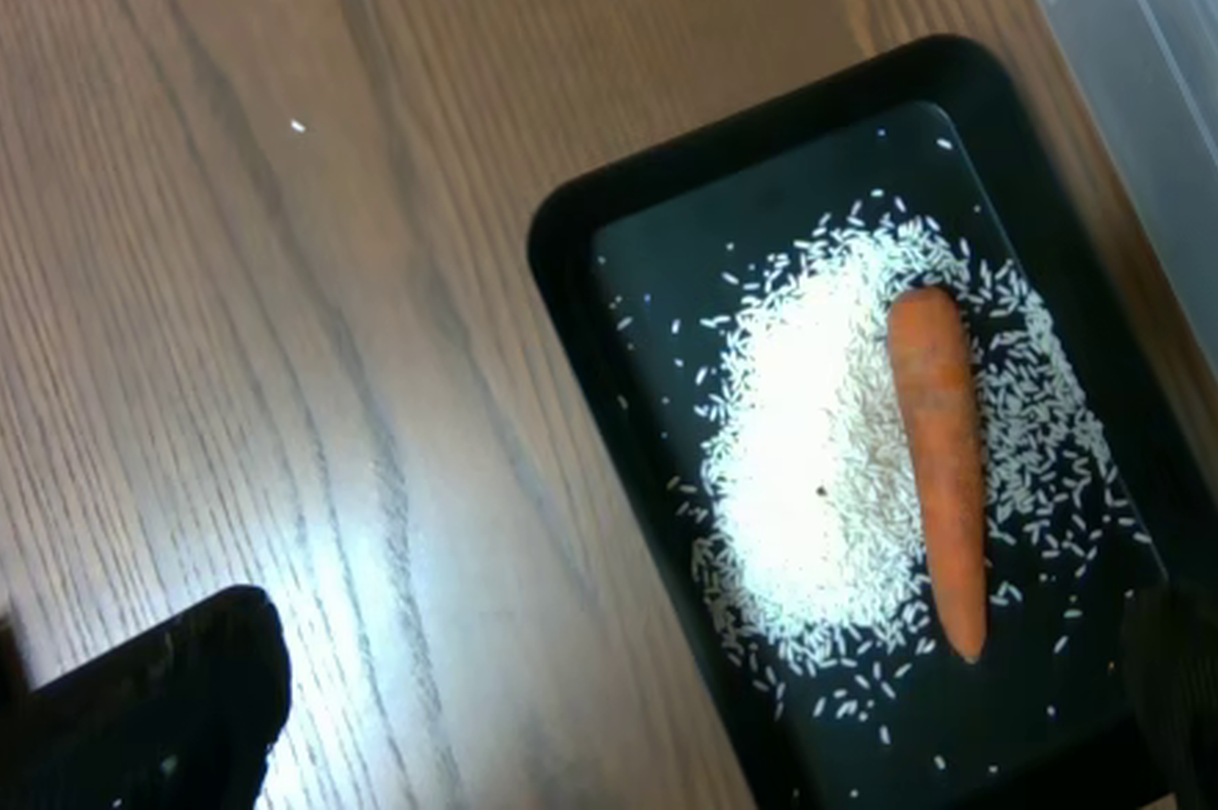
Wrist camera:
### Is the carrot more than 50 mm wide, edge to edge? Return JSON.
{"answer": false}

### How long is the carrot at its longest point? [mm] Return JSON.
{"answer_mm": 137}

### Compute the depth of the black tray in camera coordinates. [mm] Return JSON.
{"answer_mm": 354}

